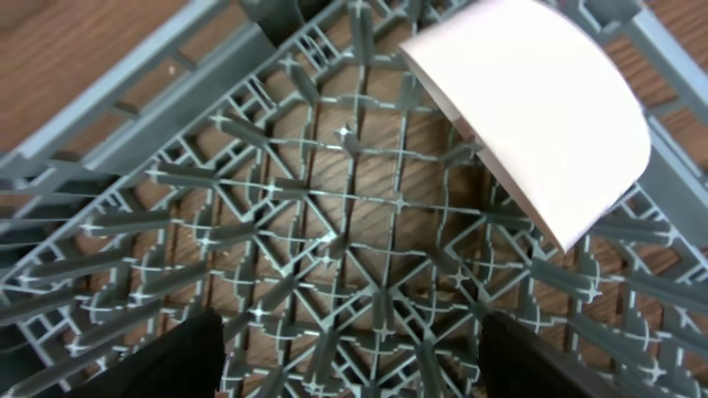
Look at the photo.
<question>Tell me if the white cup at (x=531, y=111) is nearer to the camera than 20 centimeters. (Y/N)</question>
<answer>Y</answer>
<question>Order the spot at pixel (x=237, y=186) and the spot at pixel (x=552, y=133) by distance to the camera: which is closest?</question>
<answer>The spot at pixel (x=552, y=133), by the look of it.</answer>
<question>Depth-wise, the spot at pixel (x=467, y=355) or the spot at pixel (x=574, y=174): which comes first?</question>
<answer>Looks like the spot at pixel (x=574, y=174).</answer>
